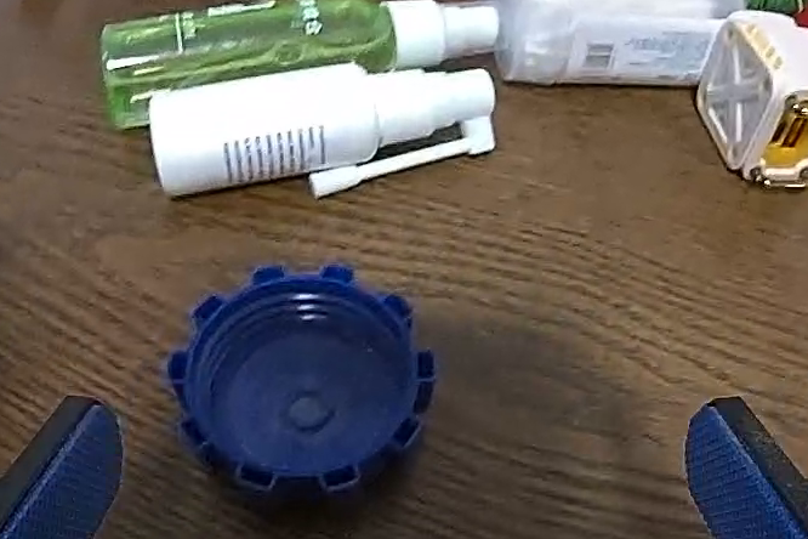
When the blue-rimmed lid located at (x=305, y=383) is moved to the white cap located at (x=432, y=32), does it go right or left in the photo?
Right.
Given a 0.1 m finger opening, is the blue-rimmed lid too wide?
No.
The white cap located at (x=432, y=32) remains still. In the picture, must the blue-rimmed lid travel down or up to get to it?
Up.
